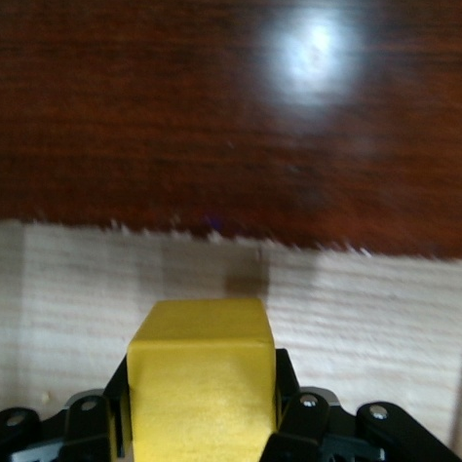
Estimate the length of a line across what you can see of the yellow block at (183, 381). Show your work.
True size ≈ 4.9 cm
Edge pixels: (129, 382), (274, 380)
Apparent size = √((274 − 129)² + (382 − 380)²) = 145 px
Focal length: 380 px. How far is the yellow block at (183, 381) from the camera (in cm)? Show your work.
Distance = focal length × true size ÷ apparent size = 380 × 4.9 ÷ 145 = 12.8 cm
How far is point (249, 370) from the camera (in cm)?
12.5
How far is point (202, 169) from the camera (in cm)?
10.8
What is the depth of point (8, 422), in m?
0.103
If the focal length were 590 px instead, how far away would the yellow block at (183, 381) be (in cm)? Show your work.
Distance = focal length × true size ÷ apparent size = 590 × 4.9 ÷ 145 = 19.9 cm
